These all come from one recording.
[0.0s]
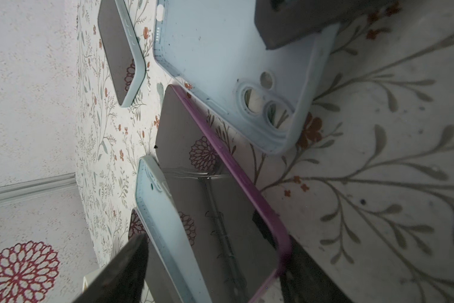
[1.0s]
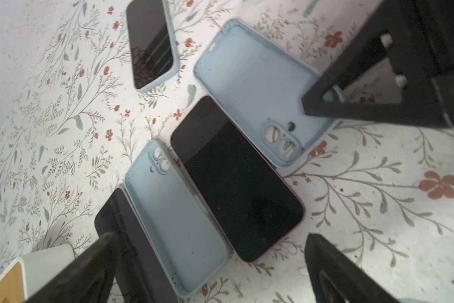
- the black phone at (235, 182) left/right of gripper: Right.
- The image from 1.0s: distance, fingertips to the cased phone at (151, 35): 26.2 centimeters.
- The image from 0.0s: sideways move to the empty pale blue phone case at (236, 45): 1.3 centimeters right.
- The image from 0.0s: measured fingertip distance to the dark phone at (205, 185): 5.0 centimeters.
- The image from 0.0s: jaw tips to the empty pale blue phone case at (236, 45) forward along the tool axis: 6.1 centimeters.
